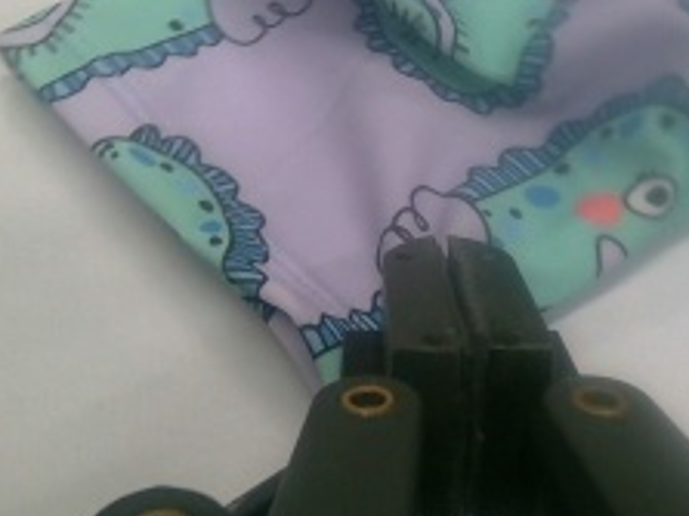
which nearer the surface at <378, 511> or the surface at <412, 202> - the surface at <378, 511>
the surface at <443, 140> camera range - 12.8 cm
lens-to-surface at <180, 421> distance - 10.7 cm
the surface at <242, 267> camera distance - 10.4 cm
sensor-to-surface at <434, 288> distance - 9.2 cm
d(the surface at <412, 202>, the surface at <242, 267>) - 3.3 cm
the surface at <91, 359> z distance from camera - 11.2 cm
